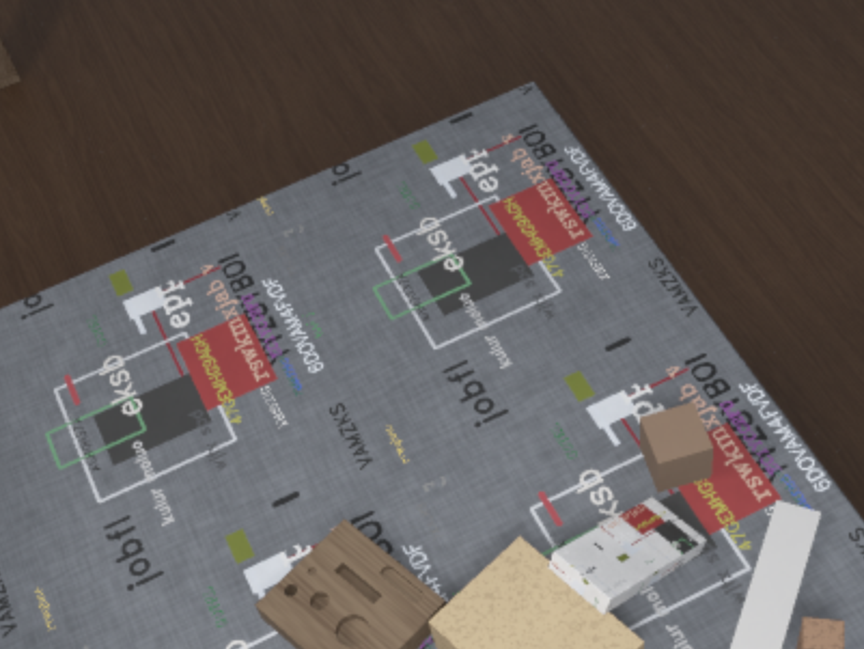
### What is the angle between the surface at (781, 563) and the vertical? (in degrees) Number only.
90

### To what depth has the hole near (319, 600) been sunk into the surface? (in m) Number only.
0.009

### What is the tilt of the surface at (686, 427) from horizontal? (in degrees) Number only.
0

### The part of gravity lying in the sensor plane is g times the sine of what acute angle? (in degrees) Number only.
37

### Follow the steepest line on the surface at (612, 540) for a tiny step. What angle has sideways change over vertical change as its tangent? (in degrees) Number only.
61

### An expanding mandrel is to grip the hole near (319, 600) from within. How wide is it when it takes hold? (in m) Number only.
0.015

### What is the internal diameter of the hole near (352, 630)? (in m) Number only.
0.025

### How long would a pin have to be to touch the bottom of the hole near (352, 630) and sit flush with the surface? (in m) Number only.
0.008

